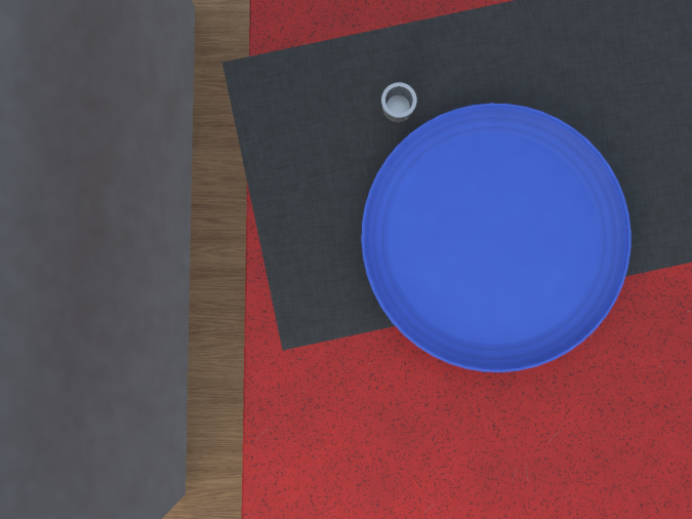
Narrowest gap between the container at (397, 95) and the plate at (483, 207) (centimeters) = 1.4
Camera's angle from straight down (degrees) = 4
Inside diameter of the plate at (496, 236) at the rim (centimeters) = 25.4
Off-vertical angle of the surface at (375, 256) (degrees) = 64
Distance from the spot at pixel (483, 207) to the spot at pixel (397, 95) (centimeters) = 13.9
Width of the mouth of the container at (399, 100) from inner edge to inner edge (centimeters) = 2.6
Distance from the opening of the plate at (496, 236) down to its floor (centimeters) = 1.6
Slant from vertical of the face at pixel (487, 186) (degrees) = 90
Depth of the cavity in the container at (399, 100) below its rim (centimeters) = 2.5
